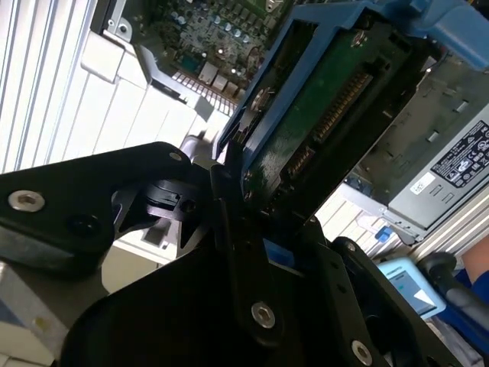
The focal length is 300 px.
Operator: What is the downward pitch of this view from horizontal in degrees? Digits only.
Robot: 59
